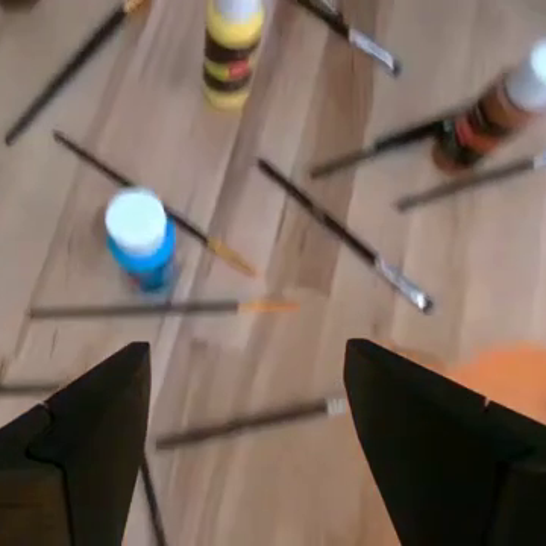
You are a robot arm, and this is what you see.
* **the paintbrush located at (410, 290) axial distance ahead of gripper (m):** 0.20
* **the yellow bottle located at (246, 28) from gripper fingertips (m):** 0.23
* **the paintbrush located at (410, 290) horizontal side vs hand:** right
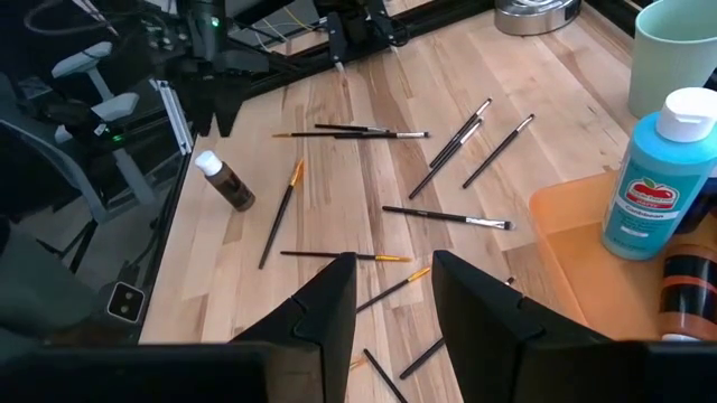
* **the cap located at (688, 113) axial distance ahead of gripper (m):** 0.13
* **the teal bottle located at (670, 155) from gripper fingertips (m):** 0.23
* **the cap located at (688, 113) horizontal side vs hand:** right
